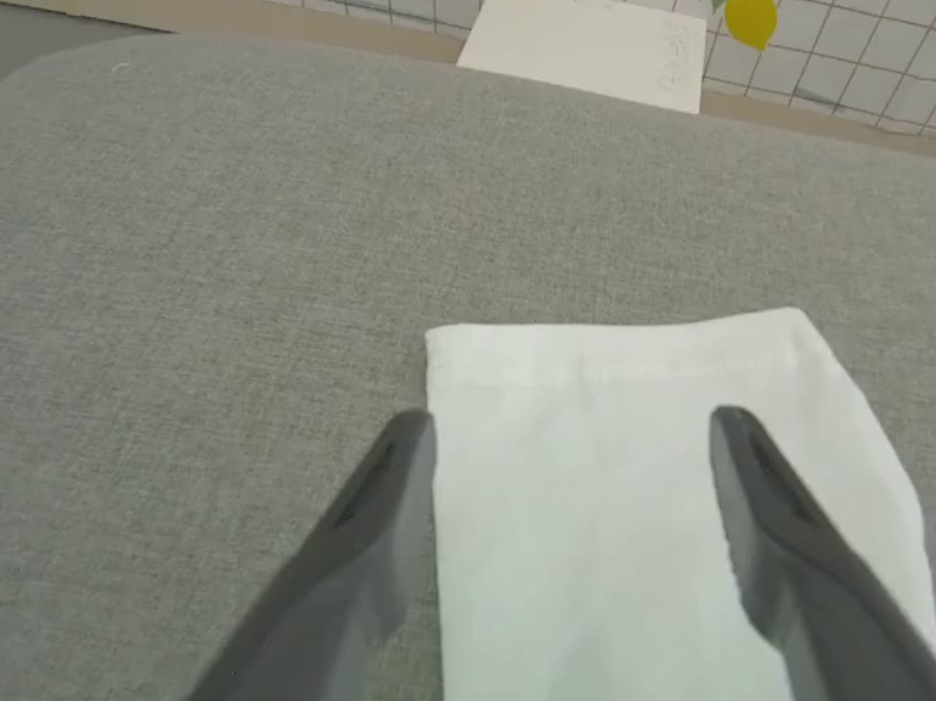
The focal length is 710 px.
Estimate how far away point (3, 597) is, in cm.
15.3
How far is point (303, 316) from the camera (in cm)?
20.3
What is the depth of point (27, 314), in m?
0.20
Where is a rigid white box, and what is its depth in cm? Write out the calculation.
Location: (586, 40)
Edges: (476, 20), (703, 66)
Size in the image = √((703 − 476)² + (66 − 20)²) = 232 px
Physical size ≈ 22.3 cm
Depth = focal length × physical size / size in the image = 710 × 22.3 / 232 = 68.2 cm
